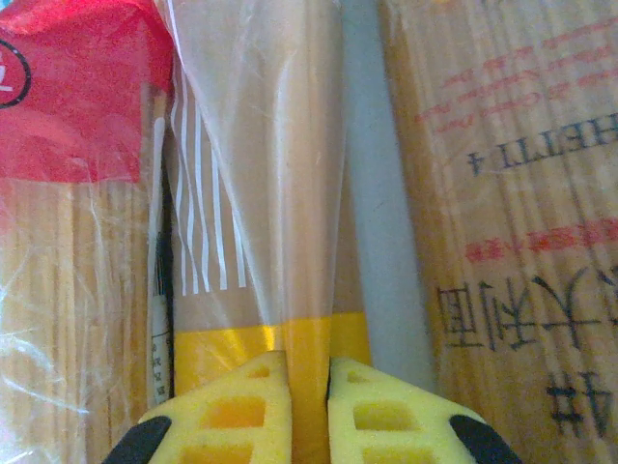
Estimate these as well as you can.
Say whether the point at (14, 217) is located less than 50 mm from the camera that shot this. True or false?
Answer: false
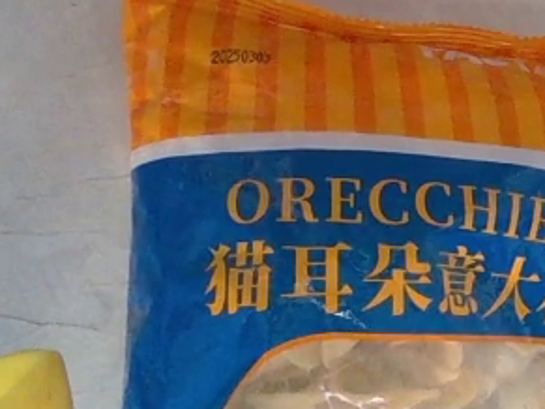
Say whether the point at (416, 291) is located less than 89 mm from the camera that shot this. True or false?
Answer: false
